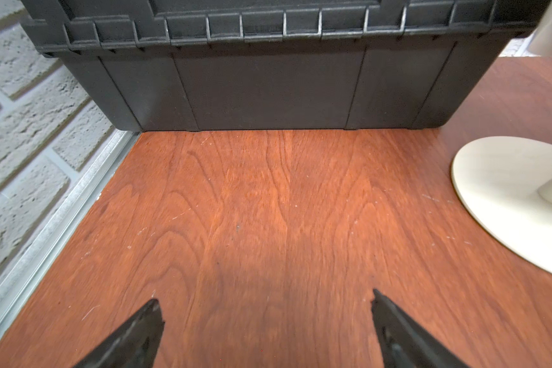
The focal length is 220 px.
Q: Distance and direction, both horizontal and vertical, from the gripper's aim to the black toolbox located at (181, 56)?
1: right: 76 mm, down: 94 mm
2: left: 76 mm, down: 94 mm
3: right: 76 mm, up: 94 mm
4: left: 76 mm, up: 94 mm
A: 4
Q: In gripper-forward terms, how far away is the black toolbox from the tips?
1: 149 mm
2: 83 mm
A: 1
